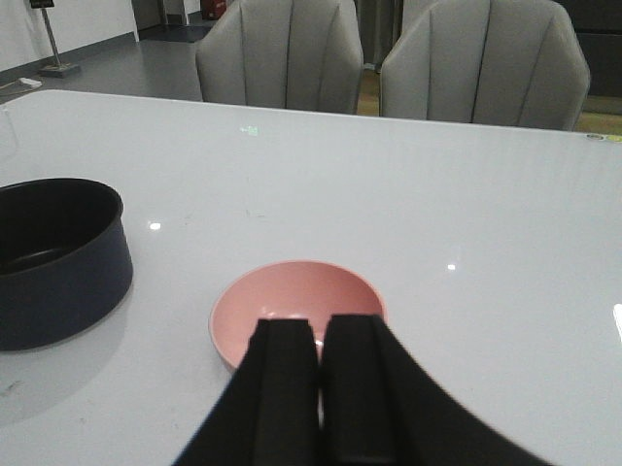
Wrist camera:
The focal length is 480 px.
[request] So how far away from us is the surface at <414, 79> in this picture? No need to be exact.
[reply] Roughly 121 cm.
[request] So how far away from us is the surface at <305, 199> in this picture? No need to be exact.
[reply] Roughly 64 cm.
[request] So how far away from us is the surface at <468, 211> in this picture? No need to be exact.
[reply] Roughly 60 cm.
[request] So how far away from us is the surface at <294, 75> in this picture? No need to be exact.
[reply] Roughly 138 cm.
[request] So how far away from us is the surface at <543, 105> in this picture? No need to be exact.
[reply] Roughly 113 cm.
